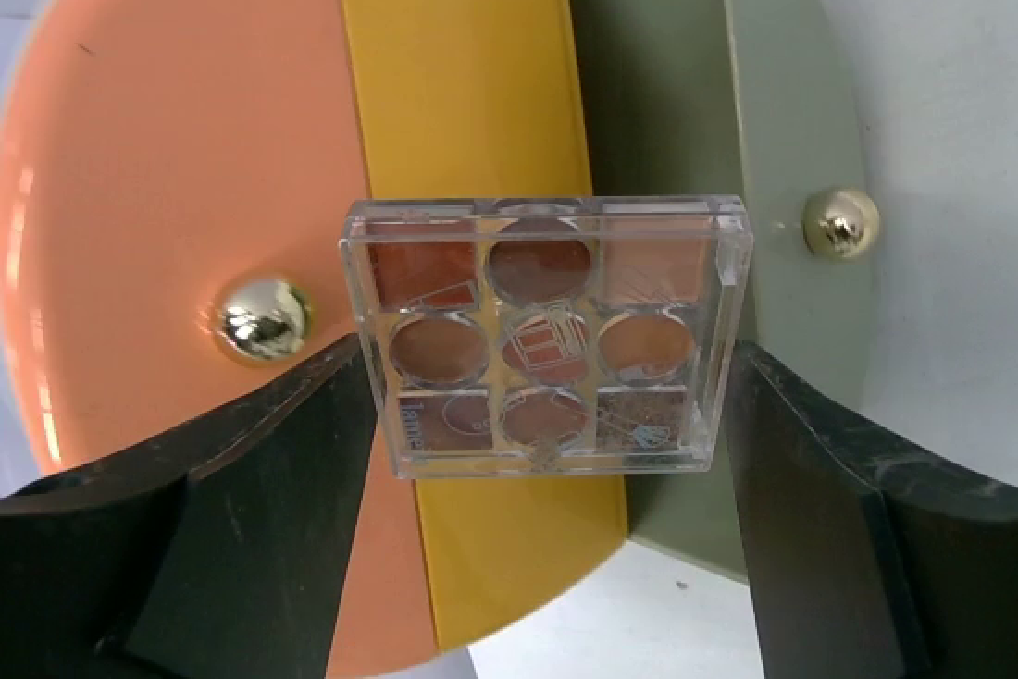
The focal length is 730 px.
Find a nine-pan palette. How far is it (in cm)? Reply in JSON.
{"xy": [548, 337], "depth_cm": 13.6}
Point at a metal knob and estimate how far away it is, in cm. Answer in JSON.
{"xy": [841, 219], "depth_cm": 21.5}
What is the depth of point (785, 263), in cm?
20.9
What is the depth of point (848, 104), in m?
0.23
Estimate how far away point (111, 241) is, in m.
0.15
